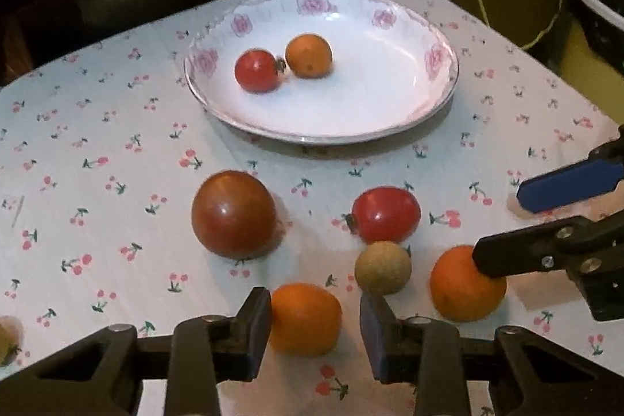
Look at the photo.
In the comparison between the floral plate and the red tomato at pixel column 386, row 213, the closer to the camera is the red tomato.
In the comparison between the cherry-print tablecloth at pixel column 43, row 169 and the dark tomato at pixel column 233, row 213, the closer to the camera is the dark tomato.
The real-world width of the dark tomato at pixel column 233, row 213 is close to 40 mm.
